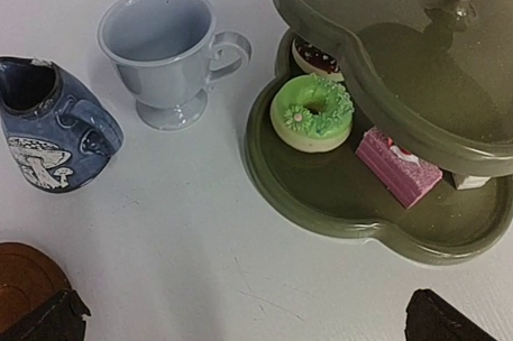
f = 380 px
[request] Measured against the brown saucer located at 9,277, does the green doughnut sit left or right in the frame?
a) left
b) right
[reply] b) right
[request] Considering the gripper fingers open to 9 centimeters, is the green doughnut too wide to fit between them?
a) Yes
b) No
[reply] b) No
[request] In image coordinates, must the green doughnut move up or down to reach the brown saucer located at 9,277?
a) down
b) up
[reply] a) down
